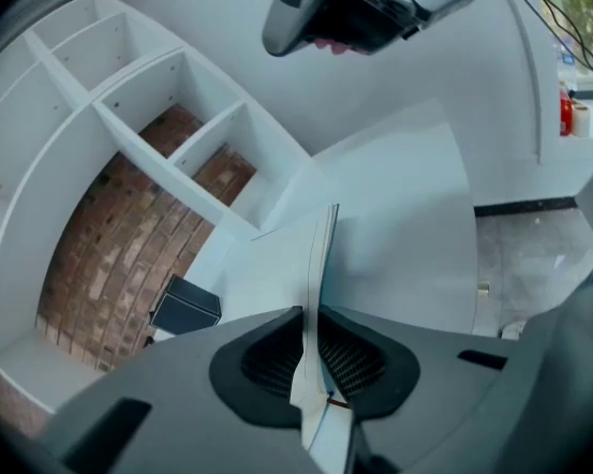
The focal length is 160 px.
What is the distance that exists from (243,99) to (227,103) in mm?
63

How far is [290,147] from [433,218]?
1.377ft

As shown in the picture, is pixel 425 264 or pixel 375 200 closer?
pixel 425 264

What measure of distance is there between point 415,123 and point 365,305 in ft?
0.941

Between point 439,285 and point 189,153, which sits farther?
point 189,153

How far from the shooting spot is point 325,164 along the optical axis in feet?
1.156

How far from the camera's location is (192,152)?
306mm

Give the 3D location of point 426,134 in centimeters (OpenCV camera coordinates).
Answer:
(18.5, -14.4, 16.7)

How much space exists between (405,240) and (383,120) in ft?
0.976

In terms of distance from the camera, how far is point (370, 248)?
157 millimetres

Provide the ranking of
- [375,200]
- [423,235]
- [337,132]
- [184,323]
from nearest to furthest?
[423,235] → [375,200] → [184,323] → [337,132]

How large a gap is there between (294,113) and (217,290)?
2.520 feet

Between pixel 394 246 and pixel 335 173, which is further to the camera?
pixel 335 173

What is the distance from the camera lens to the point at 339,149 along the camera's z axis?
0.343 meters

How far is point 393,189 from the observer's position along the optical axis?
173 millimetres

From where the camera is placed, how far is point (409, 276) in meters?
0.115

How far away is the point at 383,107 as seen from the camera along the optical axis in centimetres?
45.1

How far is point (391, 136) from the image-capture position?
0.733 ft

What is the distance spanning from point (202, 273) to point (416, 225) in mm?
555

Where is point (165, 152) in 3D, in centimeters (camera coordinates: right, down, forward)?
(-47.2, -29.3, 44.9)

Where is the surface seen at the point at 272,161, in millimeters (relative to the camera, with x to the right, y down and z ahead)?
(-81, -254, 510)

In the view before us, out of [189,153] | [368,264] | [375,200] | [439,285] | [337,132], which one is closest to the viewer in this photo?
[439,285]

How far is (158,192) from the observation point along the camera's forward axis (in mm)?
451
